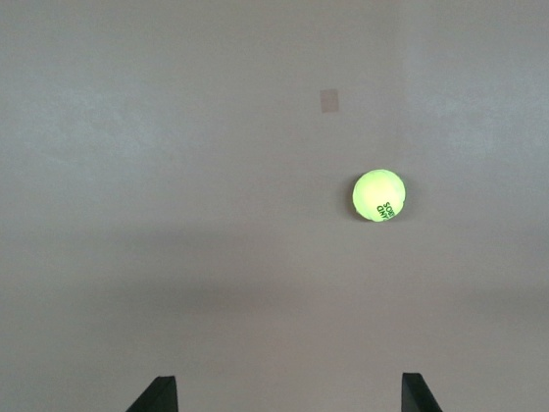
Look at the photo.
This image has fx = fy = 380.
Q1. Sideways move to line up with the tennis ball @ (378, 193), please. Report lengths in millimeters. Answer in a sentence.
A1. I need to move sideways to line up with the tennis ball @ (378, 193), and the move is 90 mm to the right.

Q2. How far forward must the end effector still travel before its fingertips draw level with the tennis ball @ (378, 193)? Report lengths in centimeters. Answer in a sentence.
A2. The fingertips would draw level with the tennis ball @ (378, 193) after a forward move of 33 cm.

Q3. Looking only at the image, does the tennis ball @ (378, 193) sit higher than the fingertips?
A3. Yes.

